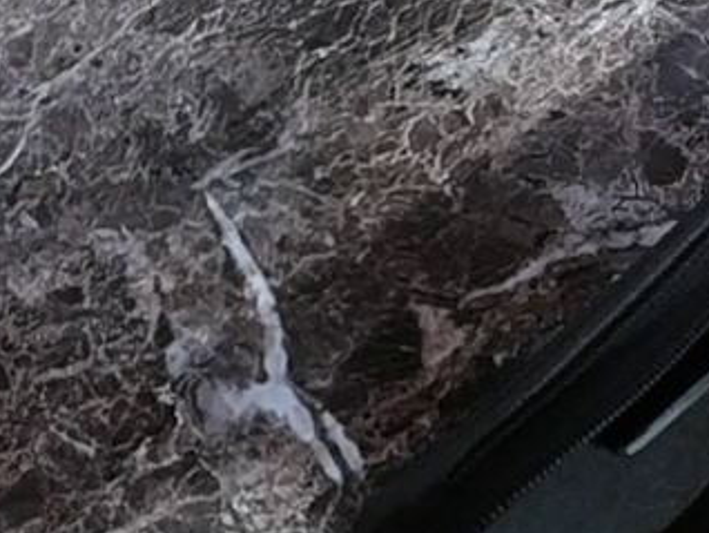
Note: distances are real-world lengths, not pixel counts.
point (288, 326) distance from point (357, 384) - 0.020 m.
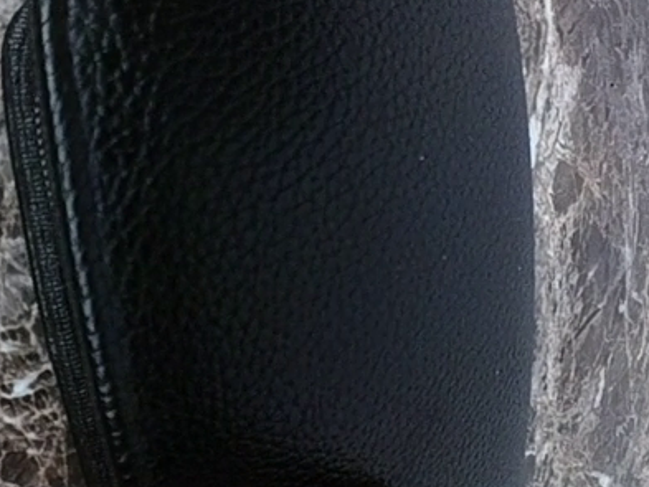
point (288, 299) distance from point (484, 175) - 0.048 m.
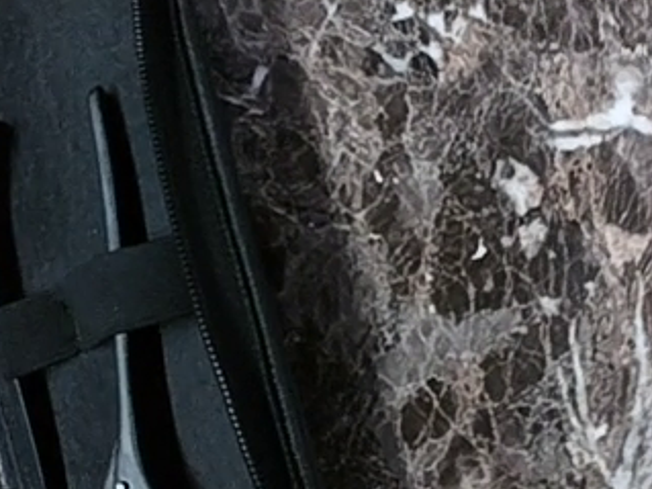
point (417, 176) distance from point (387, 285) - 0.032 m.
